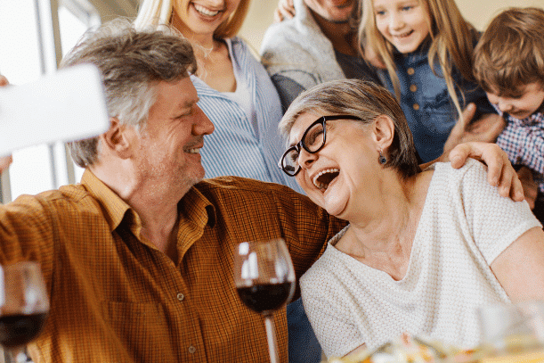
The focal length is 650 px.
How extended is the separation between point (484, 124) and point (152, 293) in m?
1.38

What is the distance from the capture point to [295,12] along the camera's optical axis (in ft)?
7.95

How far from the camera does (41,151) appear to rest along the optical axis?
271 centimetres

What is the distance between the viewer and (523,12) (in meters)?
2.36

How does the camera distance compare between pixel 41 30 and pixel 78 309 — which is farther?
pixel 41 30

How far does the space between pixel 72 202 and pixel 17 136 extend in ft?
2.07

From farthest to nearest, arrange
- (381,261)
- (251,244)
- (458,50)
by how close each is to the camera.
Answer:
(458,50)
(381,261)
(251,244)

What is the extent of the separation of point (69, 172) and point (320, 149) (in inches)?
62.2

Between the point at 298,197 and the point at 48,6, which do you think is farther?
the point at 48,6

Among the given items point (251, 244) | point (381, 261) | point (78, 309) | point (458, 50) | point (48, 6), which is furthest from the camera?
point (48, 6)

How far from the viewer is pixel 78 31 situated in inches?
126

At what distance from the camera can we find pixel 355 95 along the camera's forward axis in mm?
1655

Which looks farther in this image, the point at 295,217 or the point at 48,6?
the point at 48,6

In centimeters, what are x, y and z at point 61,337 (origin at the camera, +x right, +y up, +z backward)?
(-41, -30, -128)

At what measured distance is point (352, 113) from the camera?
163cm

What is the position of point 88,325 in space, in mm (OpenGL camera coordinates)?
(-355, -277, -1279)

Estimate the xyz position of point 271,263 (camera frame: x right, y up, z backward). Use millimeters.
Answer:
(-1, -125, -1003)

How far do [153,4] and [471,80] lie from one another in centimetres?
113

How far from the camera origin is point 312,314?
160 cm

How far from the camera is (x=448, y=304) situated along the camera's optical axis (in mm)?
1495

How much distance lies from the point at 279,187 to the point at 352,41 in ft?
2.52

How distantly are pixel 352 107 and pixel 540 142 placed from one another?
901mm

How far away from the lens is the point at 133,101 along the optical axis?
150cm
